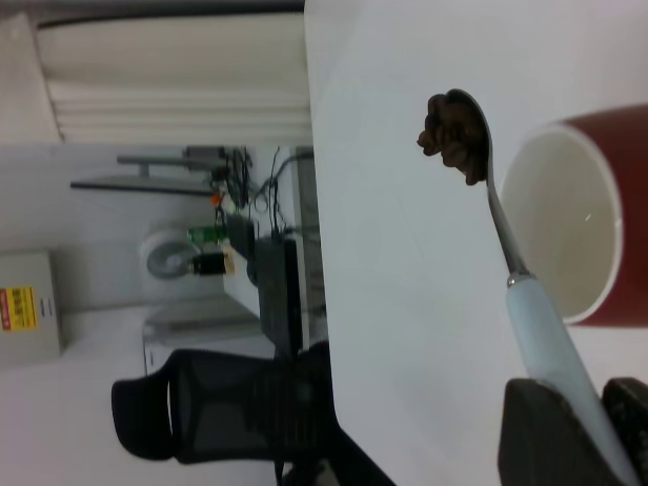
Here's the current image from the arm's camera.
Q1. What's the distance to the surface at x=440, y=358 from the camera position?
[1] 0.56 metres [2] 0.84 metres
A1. [1] 0.56 metres

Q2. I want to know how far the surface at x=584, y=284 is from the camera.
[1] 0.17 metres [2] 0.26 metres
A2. [2] 0.26 metres

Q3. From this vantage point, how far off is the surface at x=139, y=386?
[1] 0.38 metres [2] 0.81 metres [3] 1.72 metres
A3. [3] 1.72 metres

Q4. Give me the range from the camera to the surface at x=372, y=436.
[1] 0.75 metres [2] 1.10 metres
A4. [1] 0.75 metres

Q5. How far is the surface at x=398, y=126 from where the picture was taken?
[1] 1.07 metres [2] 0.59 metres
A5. [2] 0.59 metres

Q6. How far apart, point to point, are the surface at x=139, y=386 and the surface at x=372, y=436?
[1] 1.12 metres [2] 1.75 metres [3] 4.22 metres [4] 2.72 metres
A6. [1] 1.12 metres

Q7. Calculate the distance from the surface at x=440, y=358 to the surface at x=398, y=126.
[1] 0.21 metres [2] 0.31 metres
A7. [1] 0.21 metres

